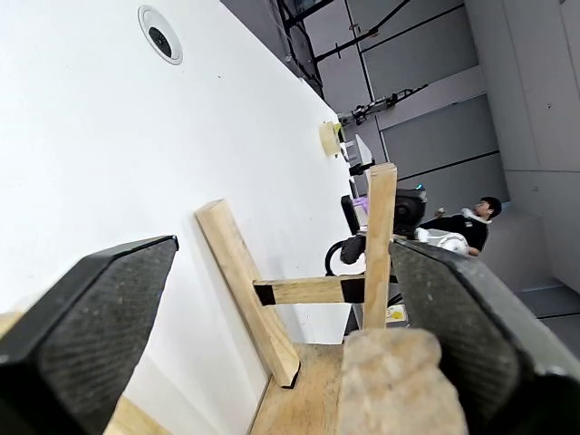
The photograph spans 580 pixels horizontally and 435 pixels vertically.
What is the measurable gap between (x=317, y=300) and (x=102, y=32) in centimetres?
30.9

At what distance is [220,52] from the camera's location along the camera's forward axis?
0.417m

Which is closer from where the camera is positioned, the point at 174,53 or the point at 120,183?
the point at 120,183

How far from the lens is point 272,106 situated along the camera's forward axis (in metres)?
0.567

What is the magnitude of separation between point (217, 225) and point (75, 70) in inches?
6.21

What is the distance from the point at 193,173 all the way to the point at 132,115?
7.4 centimetres

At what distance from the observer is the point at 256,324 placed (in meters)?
0.294

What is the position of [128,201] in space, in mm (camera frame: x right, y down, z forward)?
(-129, -24, 218)

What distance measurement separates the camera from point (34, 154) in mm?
167

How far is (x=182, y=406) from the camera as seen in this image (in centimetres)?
21.8

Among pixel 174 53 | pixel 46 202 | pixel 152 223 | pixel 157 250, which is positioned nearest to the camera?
pixel 157 250

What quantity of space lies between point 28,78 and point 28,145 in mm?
48

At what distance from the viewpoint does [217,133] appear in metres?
0.359

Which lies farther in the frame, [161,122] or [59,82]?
[161,122]

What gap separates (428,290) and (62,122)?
0.242 m

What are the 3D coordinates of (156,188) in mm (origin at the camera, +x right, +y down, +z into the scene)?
(-120, -39, 244)

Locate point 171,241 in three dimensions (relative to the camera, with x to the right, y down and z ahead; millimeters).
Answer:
(-41, 3, 93)

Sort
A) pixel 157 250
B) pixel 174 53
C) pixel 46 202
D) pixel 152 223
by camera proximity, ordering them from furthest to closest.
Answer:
pixel 174 53
pixel 152 223
pixel 46 202
pixel 157 250

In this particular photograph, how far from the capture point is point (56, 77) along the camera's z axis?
0.190 m

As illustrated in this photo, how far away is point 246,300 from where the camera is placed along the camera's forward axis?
285mm

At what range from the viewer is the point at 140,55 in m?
0.267

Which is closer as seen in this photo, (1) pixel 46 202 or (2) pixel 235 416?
(1) pixel 46 202

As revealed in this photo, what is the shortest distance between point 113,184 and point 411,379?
0.761 feet
